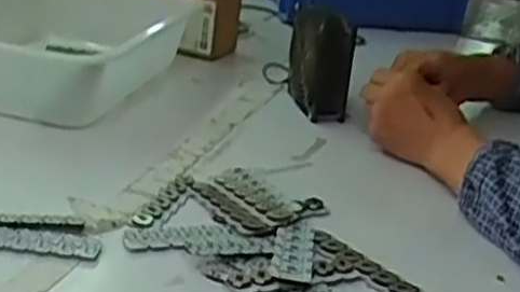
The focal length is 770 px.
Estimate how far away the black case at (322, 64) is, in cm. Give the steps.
Opposite edges: (328, 8), (311, 121)
True size ≈ 13.9 cm
Size in the image = √((328 − 311)² + (121 − 8)²) = 114 px
Distance = focal length × true size / size in the image = 770 × 13.9 / 114 = 93.9 cm
